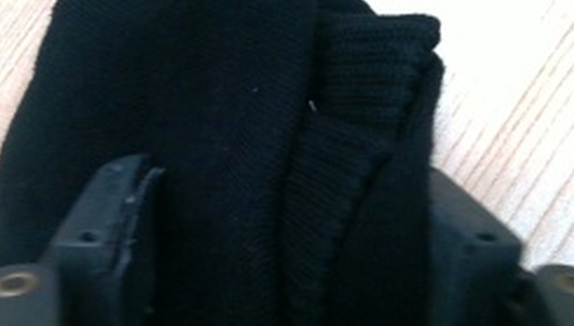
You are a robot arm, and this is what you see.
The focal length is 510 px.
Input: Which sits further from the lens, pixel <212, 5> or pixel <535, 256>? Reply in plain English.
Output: Pixel <535, 256>, I'd say.
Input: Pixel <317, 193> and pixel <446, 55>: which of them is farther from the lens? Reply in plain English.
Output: Pixel <446, 55>, it's more distant.
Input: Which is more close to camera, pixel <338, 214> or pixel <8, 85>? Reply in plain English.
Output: pixel <338, 214>
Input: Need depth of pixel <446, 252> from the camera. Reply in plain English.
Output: Estimated at 8 cm.
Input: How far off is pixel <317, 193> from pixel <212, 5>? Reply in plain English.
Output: My estimate is 4 cm.
